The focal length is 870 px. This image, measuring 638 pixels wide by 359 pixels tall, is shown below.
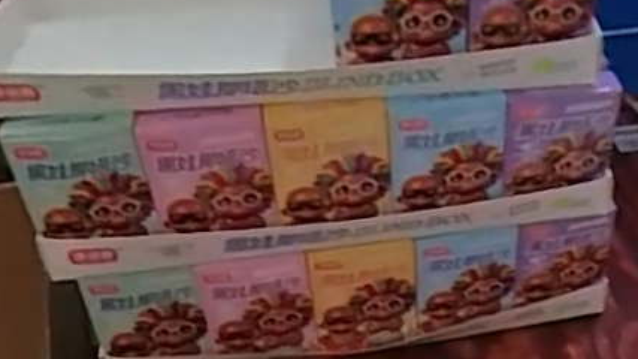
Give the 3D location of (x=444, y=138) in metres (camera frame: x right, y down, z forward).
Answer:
(0.070, -0.023, 0.484)

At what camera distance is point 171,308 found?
545 mm

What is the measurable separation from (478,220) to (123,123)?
207mm

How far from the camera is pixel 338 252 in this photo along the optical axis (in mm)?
531

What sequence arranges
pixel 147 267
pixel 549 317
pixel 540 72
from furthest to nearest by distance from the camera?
pixel 549 317 → pixel 147 267 → pixel 540 72

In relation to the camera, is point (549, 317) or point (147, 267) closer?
point (147, 267)

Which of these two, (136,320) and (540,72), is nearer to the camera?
(540,72)

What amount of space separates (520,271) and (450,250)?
55mm

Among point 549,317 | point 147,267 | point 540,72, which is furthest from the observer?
point 549,317

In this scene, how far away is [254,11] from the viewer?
596mm

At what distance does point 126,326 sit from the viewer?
1.799 ft

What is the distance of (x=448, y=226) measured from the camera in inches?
20.58

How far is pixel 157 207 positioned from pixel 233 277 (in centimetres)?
6.5

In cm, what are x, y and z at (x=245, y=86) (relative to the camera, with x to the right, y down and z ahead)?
(-3.7, -4.8, 47.5)

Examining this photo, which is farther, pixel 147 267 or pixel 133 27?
pixel 133 27

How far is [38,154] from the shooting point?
18.90 inches

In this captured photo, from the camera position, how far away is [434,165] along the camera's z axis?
1.630 feet

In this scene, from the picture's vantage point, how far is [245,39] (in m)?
0.61

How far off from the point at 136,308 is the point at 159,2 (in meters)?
0.20

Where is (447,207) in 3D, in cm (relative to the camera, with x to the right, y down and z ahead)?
(7.6, 1.6, 51.2)

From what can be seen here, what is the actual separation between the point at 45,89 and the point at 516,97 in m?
0.24

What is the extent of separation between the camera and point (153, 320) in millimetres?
548

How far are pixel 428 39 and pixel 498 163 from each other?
85 mm
